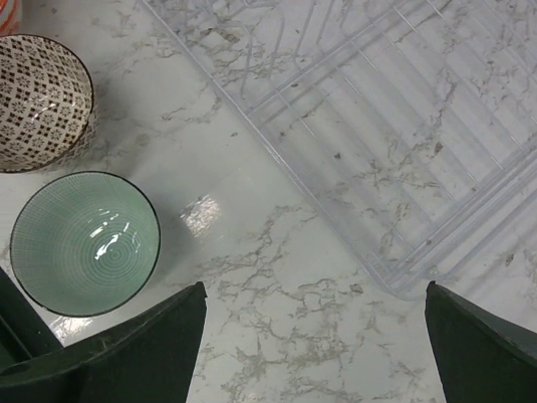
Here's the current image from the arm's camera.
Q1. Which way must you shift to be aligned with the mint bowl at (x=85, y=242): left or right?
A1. left

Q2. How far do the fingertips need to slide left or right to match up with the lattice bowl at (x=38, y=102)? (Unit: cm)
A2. left 25.3

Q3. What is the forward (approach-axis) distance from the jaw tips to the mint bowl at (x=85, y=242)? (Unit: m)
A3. 0.135

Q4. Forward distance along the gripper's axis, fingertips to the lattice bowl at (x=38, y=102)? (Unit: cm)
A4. 24.9

